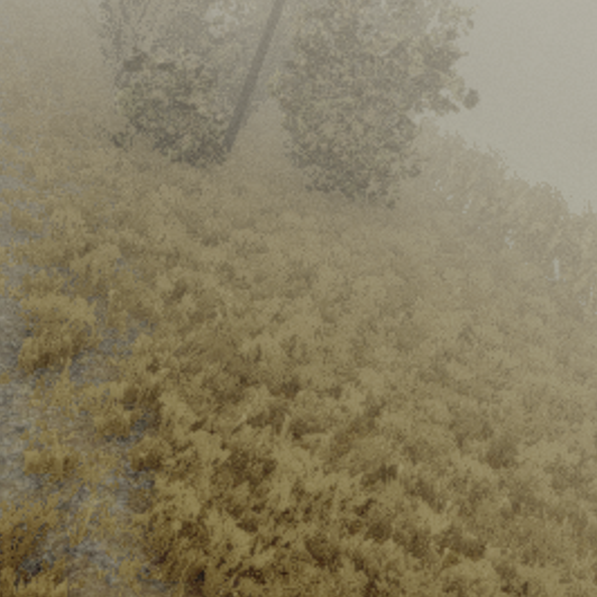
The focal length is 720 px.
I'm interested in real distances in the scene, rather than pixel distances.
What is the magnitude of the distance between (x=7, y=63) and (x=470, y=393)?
57.7 ft

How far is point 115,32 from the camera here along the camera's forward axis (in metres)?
22.0

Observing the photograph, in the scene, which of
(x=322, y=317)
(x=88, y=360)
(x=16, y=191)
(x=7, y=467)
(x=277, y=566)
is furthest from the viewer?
(x=16, y=191)

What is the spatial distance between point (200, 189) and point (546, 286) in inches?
333

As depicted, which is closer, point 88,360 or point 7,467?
point 7,467

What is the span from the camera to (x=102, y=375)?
9475 millimetres

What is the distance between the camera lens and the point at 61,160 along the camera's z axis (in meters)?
15.8

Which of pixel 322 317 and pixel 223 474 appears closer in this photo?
pixel 223 474

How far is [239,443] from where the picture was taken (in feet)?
28.5

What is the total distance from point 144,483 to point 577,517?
209 inches

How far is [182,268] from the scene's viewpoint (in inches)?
505

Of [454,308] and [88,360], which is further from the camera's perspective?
[454,308]

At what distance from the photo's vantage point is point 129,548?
720cm

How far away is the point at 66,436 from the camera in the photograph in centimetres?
835

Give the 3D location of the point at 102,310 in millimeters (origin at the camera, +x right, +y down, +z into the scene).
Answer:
(-2600, 64, 10887)

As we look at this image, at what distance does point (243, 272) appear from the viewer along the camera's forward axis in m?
13.0

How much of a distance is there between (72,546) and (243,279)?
267 inches

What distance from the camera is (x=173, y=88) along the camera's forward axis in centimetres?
1628

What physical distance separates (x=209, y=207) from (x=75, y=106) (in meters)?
7.26

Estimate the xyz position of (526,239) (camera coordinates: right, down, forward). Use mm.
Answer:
(6039, -1563, 18306)

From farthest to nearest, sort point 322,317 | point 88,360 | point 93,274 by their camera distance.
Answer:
point 322,317, point 93,274, point 88,360

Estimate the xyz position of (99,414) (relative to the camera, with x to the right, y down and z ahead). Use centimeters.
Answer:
(-204, 115, 871)

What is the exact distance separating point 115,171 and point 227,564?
11.8 metres
